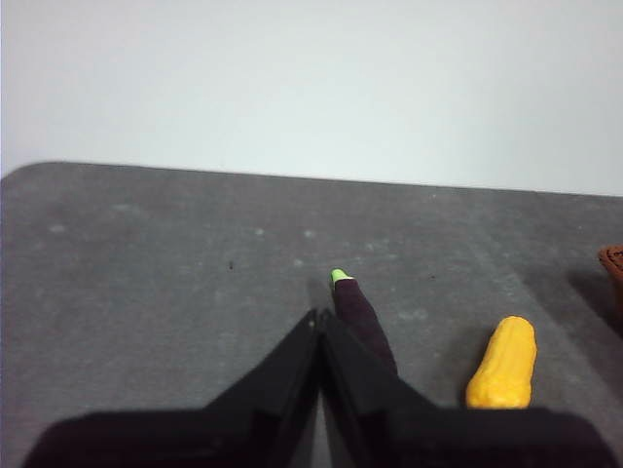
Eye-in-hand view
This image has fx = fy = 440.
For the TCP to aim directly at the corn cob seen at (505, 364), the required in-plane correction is 15 cm to the right and 15 cm down.
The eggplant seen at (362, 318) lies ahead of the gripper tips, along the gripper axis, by 22 cm.
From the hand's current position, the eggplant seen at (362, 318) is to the right.
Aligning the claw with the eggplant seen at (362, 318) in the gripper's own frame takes 4 cm to the right and 13 cm down.
